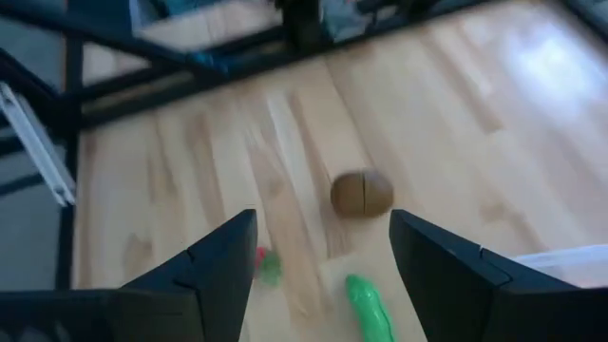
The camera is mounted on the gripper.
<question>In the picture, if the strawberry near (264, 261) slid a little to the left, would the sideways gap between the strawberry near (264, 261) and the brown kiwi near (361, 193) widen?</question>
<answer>yes</answer>
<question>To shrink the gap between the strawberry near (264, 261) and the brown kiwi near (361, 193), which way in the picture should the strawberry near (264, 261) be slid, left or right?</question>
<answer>right</answer>
